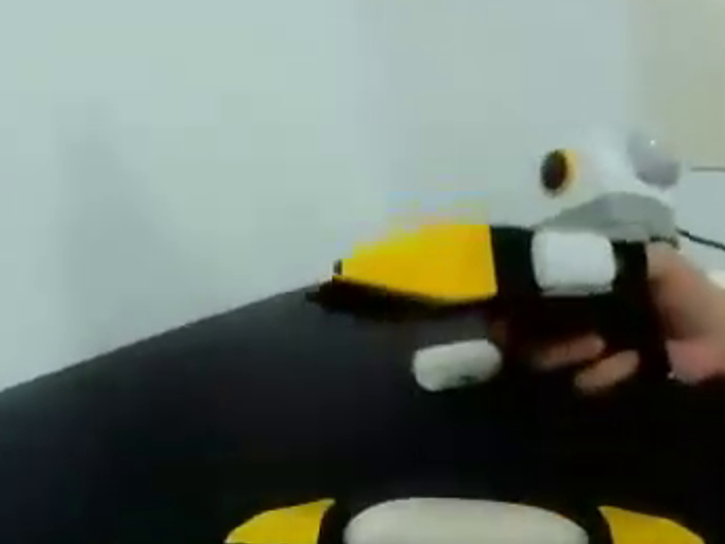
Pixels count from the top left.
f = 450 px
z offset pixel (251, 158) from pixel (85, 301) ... 15.5 cm
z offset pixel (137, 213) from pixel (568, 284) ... 40.2 cm
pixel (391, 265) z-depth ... 13.7 cm
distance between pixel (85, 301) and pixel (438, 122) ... 62.5 cm
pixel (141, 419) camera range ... 29.2 cm
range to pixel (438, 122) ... 74.8 cm
